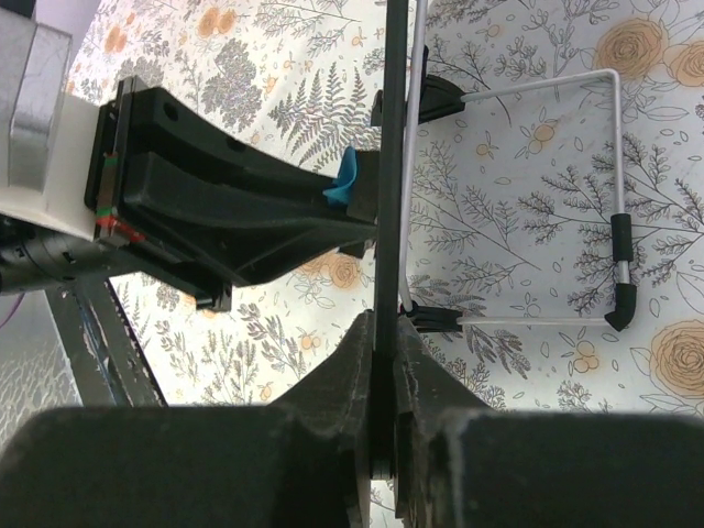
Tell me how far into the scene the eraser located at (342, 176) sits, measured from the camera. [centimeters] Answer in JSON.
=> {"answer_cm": 24.1}
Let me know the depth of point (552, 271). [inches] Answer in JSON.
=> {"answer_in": 10.8}
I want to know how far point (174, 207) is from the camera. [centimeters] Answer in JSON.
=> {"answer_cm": 19.4}
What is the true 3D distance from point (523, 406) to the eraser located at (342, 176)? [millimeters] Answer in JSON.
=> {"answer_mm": 167}
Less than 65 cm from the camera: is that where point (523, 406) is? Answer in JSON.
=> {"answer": true}
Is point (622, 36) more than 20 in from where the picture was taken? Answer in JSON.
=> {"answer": false}
